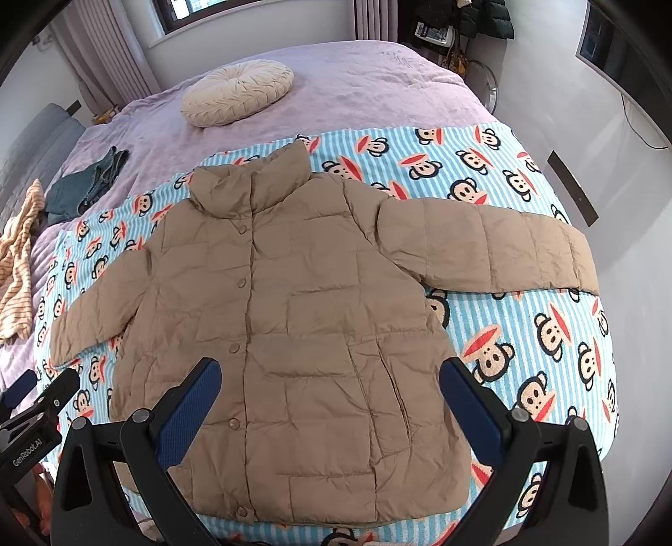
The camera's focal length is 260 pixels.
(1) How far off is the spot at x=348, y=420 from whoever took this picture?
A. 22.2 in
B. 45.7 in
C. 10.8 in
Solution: C
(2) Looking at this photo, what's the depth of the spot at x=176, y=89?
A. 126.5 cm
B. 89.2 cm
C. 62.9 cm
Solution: B
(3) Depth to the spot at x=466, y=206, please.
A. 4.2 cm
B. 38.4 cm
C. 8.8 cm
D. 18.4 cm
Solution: B
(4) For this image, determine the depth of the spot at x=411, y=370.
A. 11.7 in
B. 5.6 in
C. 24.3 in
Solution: A
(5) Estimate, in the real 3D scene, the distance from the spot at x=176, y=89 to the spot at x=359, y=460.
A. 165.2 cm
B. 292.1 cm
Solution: A
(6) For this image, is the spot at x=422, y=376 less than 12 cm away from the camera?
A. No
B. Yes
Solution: A
